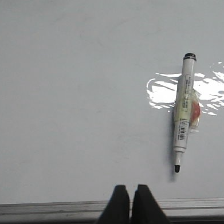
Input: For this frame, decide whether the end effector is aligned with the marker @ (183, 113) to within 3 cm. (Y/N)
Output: N
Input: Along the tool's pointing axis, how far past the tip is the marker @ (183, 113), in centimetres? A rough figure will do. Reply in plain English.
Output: Estimated 19 cm.
